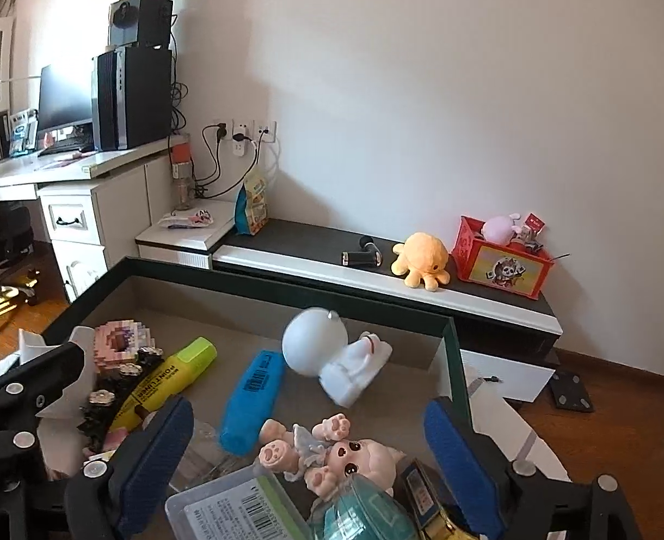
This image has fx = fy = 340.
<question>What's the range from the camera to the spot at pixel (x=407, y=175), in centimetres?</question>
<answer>116.1</answer>
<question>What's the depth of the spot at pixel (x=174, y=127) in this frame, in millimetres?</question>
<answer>1180</answer>
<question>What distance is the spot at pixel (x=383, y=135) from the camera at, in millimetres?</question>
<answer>1110</answer>
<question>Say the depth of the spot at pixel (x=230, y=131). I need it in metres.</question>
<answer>1.176</answer>
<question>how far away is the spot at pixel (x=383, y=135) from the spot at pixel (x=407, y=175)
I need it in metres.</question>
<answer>0.166</answer>
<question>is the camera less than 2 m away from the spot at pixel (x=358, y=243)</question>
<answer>Yes.</answer>
